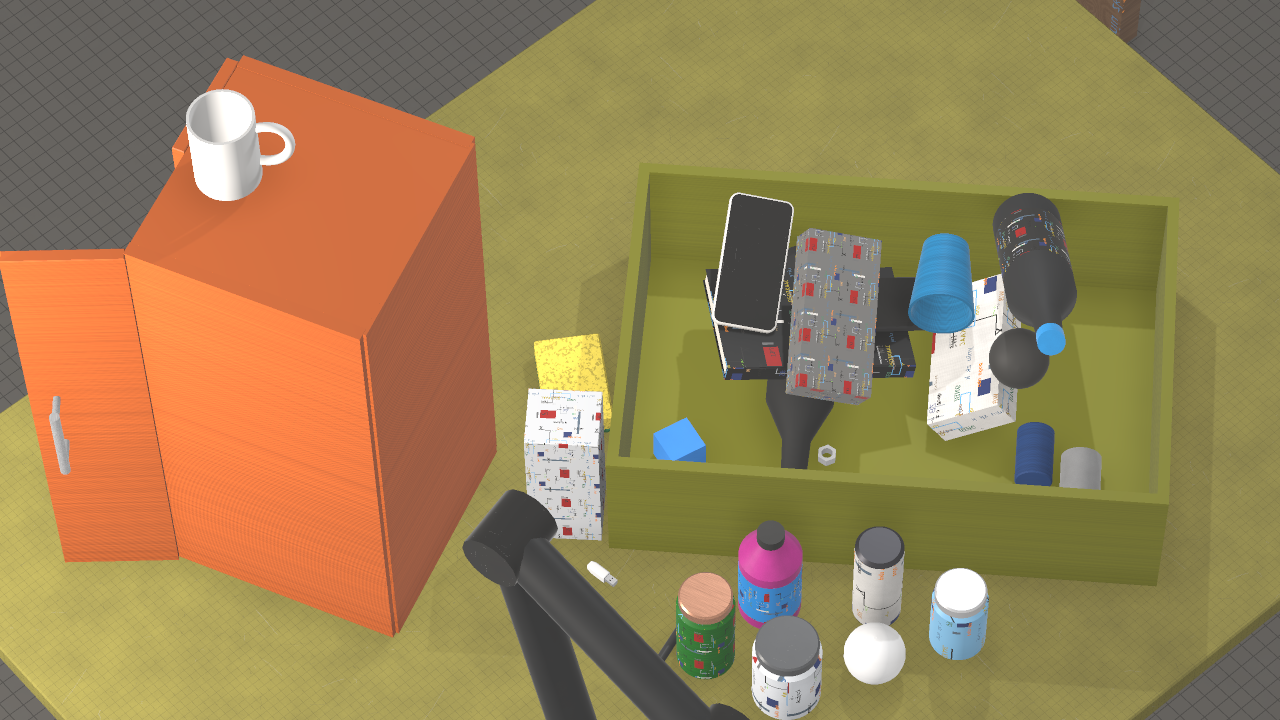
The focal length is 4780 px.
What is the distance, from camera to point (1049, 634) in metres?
5.181

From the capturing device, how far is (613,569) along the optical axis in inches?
206.04

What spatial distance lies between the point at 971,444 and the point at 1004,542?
0.598 ft

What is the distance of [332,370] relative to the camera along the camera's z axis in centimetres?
477.4

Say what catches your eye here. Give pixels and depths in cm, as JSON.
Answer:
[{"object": "mug", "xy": [229, 144], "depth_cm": 472.0}, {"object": "plug", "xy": [601, 573], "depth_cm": 521.7}]

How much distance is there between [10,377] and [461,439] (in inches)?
58.66

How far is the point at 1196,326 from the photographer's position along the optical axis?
539.9 centimetres

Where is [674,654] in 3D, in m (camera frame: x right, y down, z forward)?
(0.037, 0.319, 5.173)

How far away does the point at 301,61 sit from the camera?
678.7cm

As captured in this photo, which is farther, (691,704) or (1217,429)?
(1217,429)

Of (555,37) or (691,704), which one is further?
(555,37)

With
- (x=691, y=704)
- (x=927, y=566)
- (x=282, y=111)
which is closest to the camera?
(x=691, y=704)

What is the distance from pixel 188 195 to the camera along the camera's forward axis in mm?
4802

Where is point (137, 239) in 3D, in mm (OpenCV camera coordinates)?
(-502, -120, 4773)

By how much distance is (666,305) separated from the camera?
542.1 cm

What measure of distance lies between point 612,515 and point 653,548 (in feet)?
0.253

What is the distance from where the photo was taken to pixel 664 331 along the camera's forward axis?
5402mm

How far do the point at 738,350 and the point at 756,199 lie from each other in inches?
6.83
